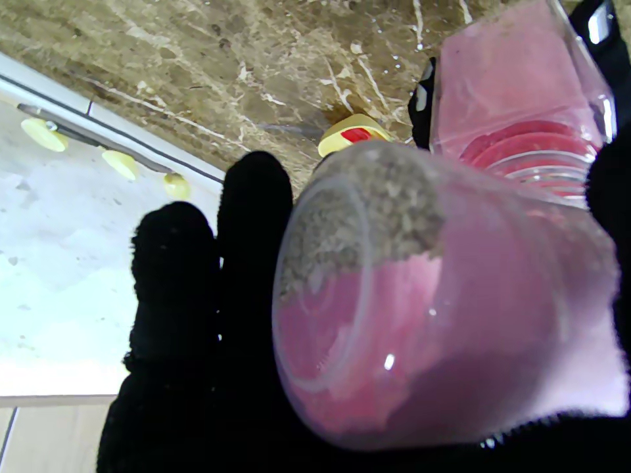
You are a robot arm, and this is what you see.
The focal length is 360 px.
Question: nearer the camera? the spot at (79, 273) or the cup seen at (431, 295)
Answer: cup seen at (431, 295)

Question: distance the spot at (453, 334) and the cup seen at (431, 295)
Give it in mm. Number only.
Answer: 8

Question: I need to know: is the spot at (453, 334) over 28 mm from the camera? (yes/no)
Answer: Yes.

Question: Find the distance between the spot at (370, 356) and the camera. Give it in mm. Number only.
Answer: 70

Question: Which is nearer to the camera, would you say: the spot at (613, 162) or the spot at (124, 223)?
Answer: spot at (613, 162)

